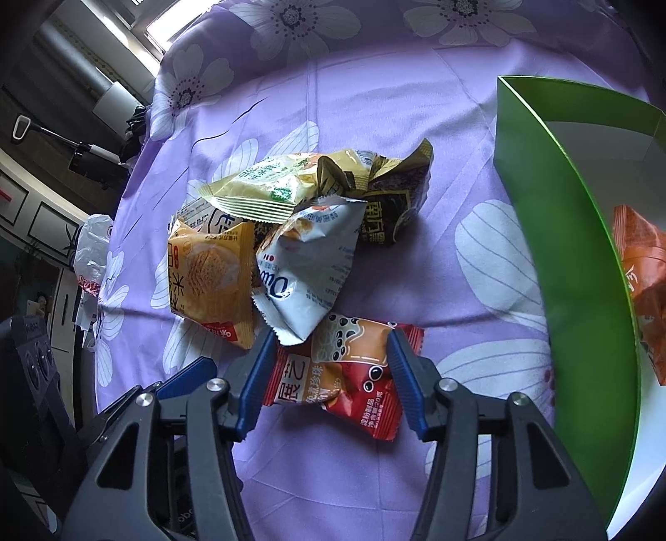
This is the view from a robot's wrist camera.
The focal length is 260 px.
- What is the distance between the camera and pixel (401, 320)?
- ~134 mm
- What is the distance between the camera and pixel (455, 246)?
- ~138 mm
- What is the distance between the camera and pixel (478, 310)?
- ~120 mm
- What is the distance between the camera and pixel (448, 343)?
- ~121 mm
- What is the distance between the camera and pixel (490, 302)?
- ~119 mm
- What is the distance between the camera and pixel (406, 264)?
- ~145 mm
